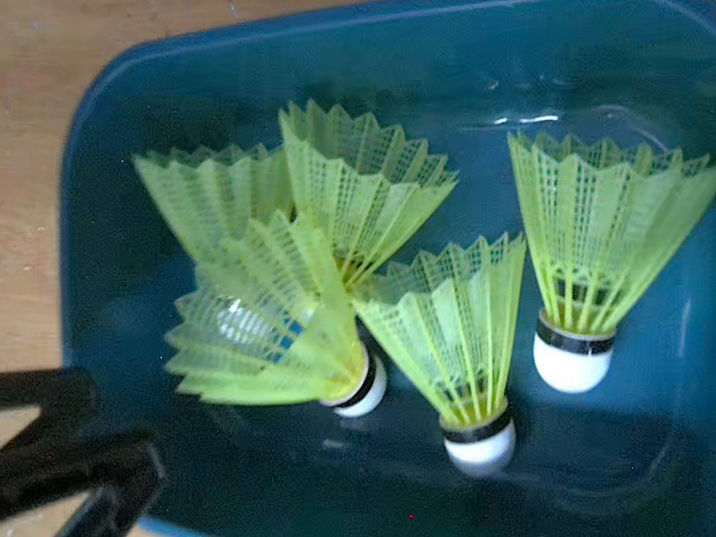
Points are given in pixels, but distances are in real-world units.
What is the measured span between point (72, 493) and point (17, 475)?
0.011 m

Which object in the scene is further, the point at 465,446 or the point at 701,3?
the point at 465,446

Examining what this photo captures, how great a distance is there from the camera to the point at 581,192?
0.148m

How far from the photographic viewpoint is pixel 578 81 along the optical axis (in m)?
0.178

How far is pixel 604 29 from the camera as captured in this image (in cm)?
14.9

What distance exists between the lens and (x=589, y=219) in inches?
5.90

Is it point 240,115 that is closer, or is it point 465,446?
point 465,446

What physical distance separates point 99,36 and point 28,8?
61 mm

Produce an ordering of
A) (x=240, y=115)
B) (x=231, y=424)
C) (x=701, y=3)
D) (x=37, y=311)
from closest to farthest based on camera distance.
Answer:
(x=701, y=3) → (x=240, y=115) → (x=231, y=424) → (x=37, y=311)

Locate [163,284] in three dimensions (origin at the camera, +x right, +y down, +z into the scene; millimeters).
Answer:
(-83, 8, 253)

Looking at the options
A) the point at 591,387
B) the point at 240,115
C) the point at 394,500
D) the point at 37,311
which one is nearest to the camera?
the point at 591,387

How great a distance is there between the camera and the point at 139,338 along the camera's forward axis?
0.243 meters

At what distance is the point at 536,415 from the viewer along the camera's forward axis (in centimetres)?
19.6

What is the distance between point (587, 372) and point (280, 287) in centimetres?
10.5

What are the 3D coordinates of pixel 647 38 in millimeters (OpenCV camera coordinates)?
(78, -57, 143)

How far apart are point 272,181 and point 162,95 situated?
0.053m

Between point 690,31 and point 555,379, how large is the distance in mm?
101

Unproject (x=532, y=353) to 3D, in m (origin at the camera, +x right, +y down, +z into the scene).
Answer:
(0.066, 0.030, 0.198)

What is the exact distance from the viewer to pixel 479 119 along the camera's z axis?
210 mm

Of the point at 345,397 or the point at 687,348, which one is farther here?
the point at 345,397

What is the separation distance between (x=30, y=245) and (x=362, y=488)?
0.248 meters

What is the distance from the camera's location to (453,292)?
167mm

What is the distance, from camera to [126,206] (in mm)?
238
